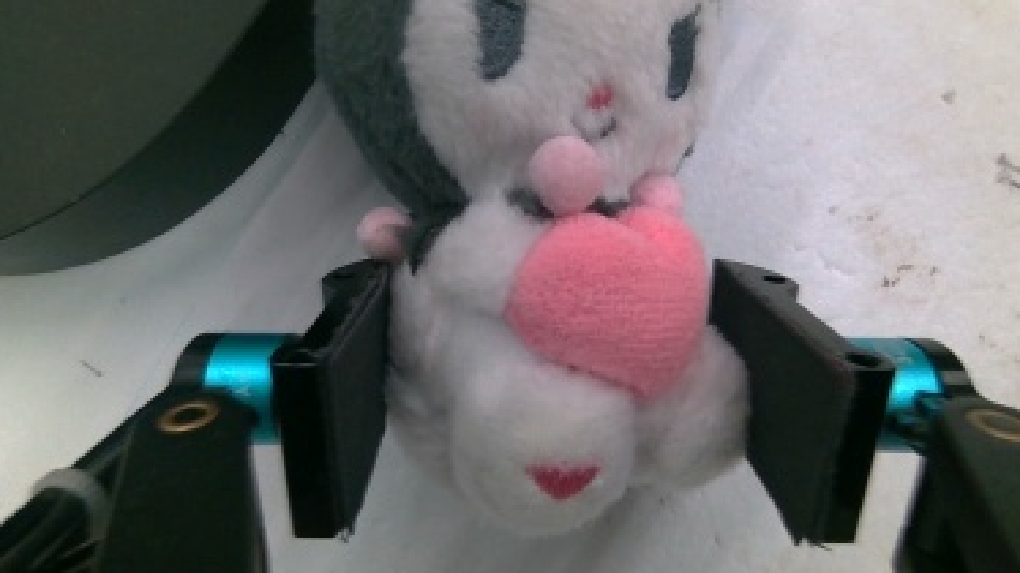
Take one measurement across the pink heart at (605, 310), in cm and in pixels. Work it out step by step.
Real size ~ 2.1 cm
Endpoints: (582, 368), (648, 207)
Apparent size = sqrt((648 - 582)**2 + (368 - 207)**2) = 174 px
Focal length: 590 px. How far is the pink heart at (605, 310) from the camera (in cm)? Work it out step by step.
Depth = focal length * real size / apparent size = 590 * 2.1 / 174 = 7.1 cm
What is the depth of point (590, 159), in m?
0.074
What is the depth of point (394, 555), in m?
0.122
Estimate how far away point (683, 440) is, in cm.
7.6
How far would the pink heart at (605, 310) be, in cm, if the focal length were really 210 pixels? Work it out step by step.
Depth = focal length * real size / apparent size = 210 * 2.1 / 174 = 2.5 cm
